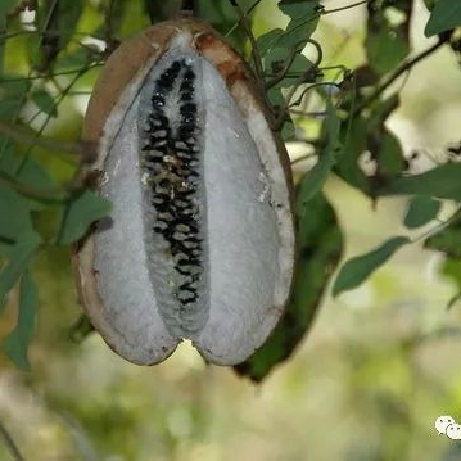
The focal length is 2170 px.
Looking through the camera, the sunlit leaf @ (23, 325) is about 69 centimetres away.
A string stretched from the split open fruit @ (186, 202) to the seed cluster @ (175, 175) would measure 1 centimetre.
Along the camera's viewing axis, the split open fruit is 64 centimetres out.
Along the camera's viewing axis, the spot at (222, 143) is 63 centimetres out.
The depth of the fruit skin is 61 centimetres.
